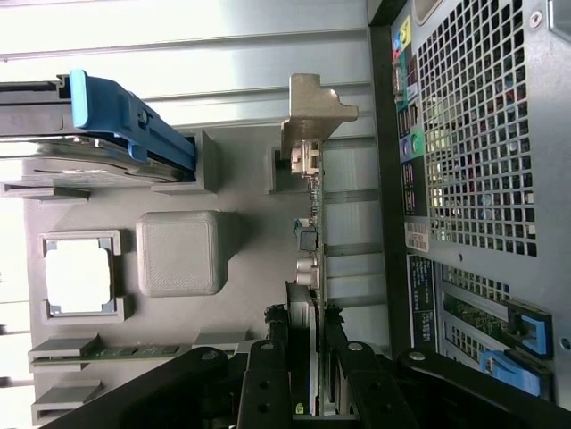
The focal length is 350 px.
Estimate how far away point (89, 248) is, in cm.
24.2
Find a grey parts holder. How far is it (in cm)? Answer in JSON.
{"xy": [171, 272], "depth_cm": 11.7}
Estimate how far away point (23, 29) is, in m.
0.260
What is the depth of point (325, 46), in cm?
26.0
